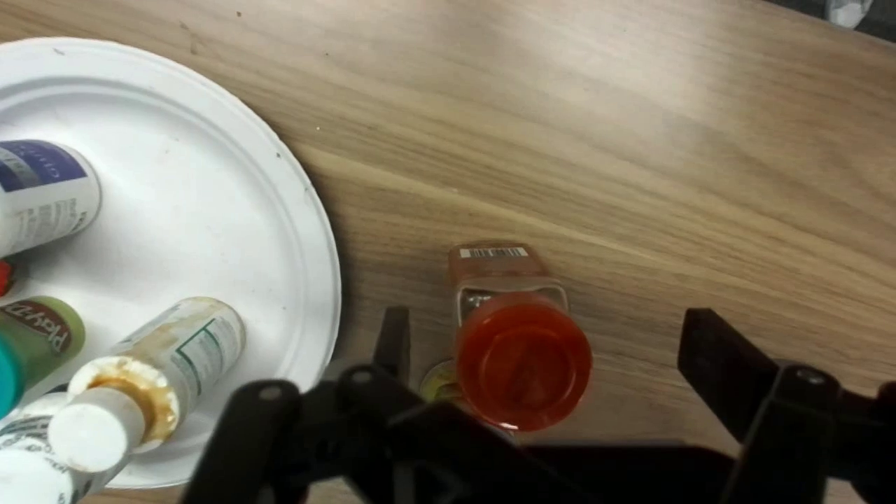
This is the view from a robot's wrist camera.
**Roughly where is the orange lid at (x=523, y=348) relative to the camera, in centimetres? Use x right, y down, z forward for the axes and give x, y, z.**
[2.3, 3.0, 16.2]

